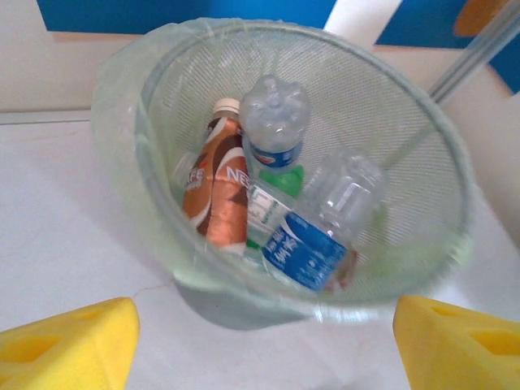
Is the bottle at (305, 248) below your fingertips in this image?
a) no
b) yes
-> a) no
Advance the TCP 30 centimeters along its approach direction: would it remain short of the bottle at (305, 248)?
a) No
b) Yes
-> a) No
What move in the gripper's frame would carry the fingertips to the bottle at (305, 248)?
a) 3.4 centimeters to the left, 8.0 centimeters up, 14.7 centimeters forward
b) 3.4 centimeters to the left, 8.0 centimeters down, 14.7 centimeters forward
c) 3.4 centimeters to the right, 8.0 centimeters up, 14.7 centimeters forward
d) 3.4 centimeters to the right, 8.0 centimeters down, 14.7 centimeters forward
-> d) 3.4 centimeters to the right, 8.0 centimeters down, 14.7 centimeters forward
